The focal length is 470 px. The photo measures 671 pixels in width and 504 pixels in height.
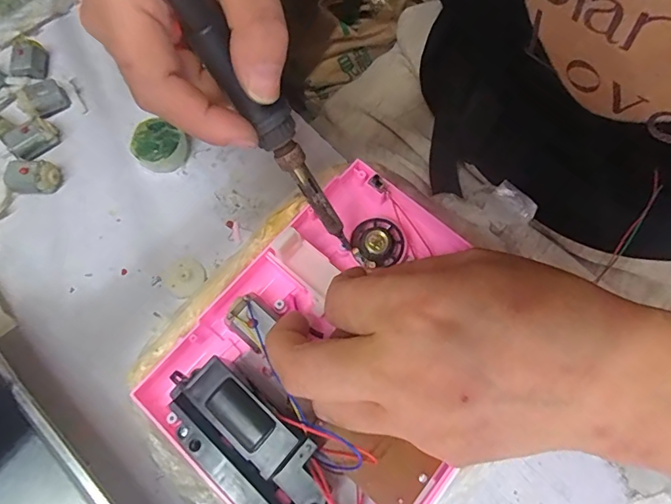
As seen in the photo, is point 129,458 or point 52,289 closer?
point 129,458

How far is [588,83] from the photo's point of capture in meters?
0.218

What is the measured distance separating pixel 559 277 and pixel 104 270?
247mm

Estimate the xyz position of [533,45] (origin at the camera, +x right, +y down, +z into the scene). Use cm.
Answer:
(10.2, -10.7, 23.1)

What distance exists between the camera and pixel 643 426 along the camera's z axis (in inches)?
6.29

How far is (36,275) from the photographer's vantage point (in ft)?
0.918

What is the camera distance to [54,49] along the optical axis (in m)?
0.334

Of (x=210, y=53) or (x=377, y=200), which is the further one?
(x=377, y=200)

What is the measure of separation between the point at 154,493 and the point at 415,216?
0.196 meters

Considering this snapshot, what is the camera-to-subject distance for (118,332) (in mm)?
273

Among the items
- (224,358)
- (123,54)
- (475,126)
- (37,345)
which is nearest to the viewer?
(123,54)

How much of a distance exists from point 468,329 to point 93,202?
0.247 m

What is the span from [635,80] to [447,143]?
0.155 m

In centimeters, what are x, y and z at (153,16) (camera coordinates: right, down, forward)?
(-6.8, -8.8, 16.8)

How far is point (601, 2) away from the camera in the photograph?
0.178 m

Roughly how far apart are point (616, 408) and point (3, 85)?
39.3cm

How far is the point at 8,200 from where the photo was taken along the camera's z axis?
0.961ft

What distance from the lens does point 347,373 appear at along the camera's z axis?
17.4cm

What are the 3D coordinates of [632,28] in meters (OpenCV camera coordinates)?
(0.118, -0.089, 0.178)

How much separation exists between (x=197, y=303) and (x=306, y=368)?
83 millimetres

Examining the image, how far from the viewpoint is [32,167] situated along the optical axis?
0.285m

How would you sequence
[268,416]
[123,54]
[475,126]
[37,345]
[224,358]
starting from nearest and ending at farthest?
[123,54]
[268,416]
[224,358]
[37,345]
[475,126]

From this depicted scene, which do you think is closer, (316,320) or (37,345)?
(316,320)
